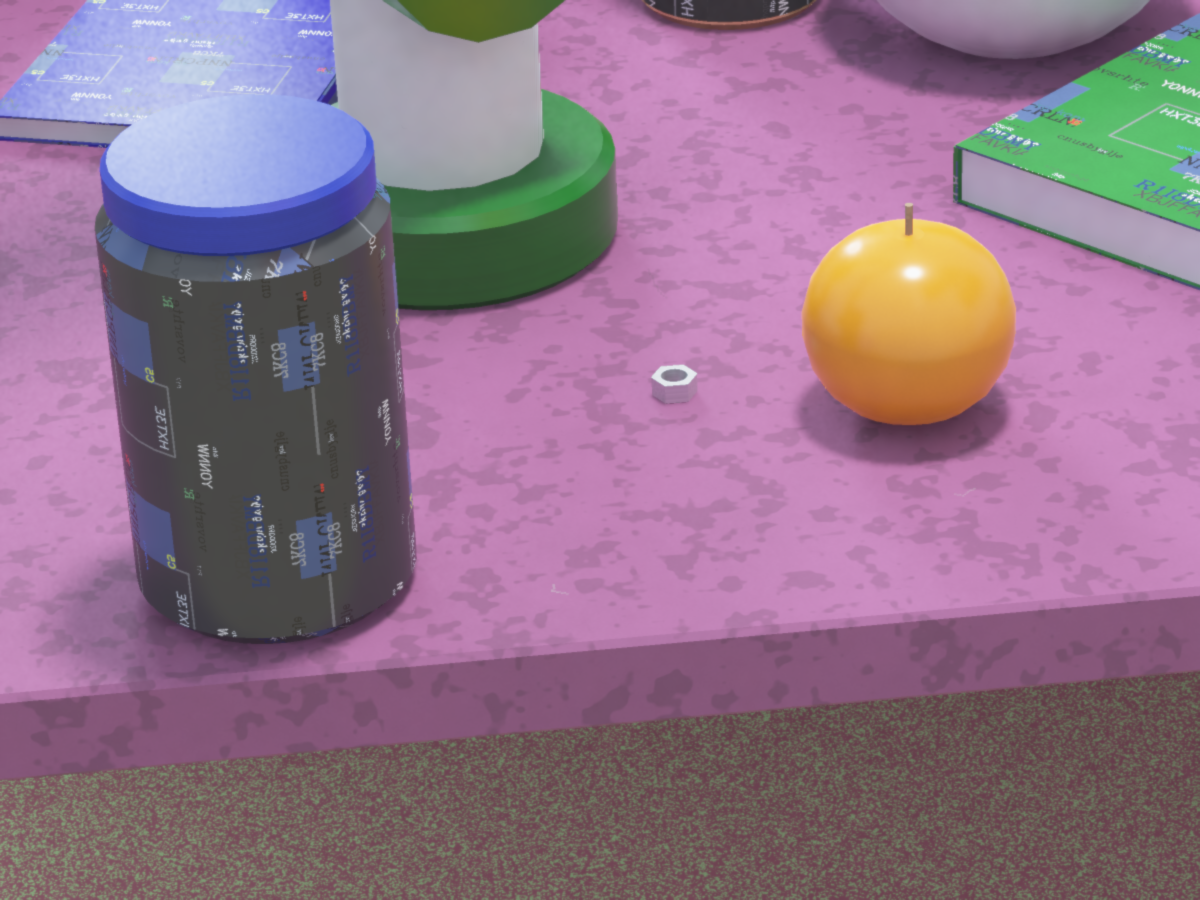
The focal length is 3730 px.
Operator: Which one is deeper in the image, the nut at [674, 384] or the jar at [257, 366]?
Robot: The nut.
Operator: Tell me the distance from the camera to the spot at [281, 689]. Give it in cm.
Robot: Around 107.5cm.
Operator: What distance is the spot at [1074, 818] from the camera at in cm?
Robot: Around 231.6cm.
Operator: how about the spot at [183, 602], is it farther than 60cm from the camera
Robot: Yes.
